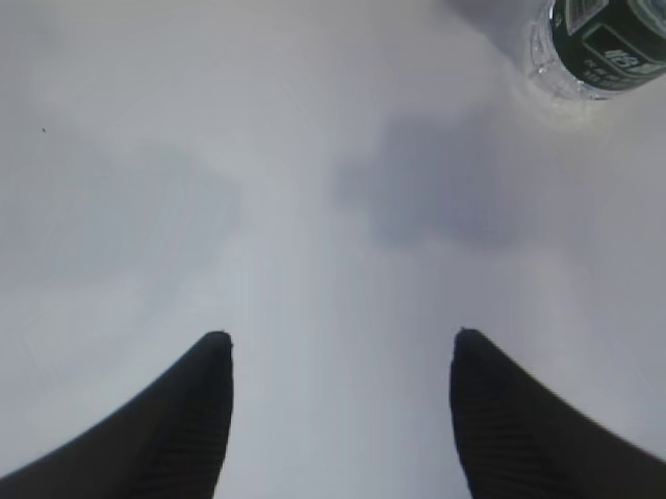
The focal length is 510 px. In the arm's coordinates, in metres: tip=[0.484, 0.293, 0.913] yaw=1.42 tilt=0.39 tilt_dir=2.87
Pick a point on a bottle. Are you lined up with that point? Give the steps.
Bottle: at (597, 49)
Going straight down, the gripper lands at: (326, 301)
Error right in the image ≈ 0.109 m
Error up in the image ≈ 0.110 m
Image right, in the arm's axes = (cos(yaw), sin(yaw)) = (cos(1.42), sin(1.42)) = (0.150, 0.989)
Image up, in the arm's axes = (-sin(yaw), cos(yaw)) = (-0.989, 0.150)
Move = error right × image right + error up × image up = 0.109 × (0.150, 0.989) + 0.110 × (-0.989, 0.150) = (-0.092, 0.124) m
Goal = tip + move = (0.484, 0.293) + (-0.092, 0.124) = (0.392, 0.417) m
Length of the move = √((-0.092)² + 0.124²) = 0.154 m
Lined up (within 0.02 m)? 0.154 ≥ 0.02, so no
